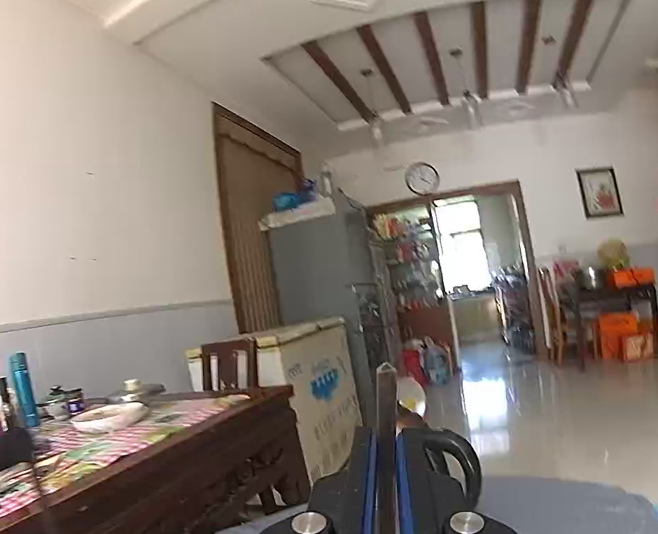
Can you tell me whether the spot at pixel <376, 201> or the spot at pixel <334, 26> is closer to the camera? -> The spot at pixel <334, 26> is nearer.
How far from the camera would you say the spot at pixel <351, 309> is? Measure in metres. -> Its depth is about 3.18 m.
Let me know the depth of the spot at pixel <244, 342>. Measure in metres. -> The camera is 1.65 m from the spot at pixel <244, 342>.
